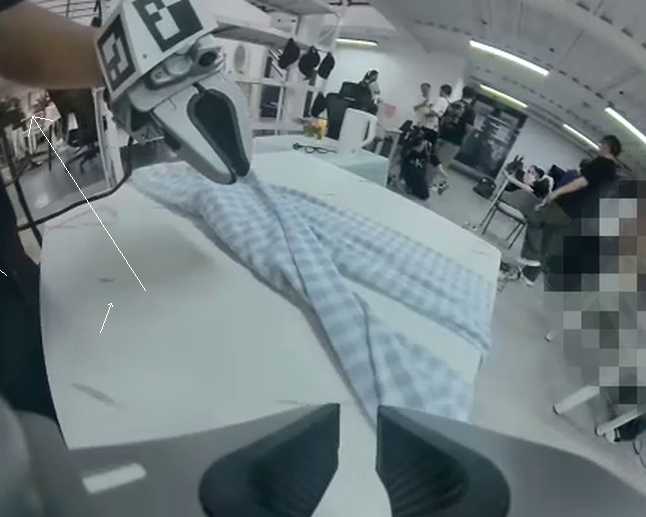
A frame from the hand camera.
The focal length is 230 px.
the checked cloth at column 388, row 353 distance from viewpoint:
19.3 centimetres
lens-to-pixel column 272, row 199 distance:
36.6 centimetres
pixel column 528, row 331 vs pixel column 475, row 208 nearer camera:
pixel column 528, row 331
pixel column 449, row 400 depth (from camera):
15.6 centimetres
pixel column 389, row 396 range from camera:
16.0 centimetres
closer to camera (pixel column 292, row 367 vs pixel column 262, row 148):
pixel column 292, row 367
